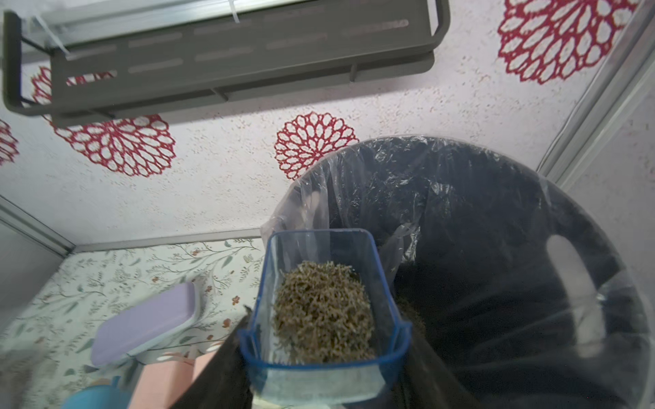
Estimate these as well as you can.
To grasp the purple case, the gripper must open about 7.7 cm.
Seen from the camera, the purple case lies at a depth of 39.9 cm.
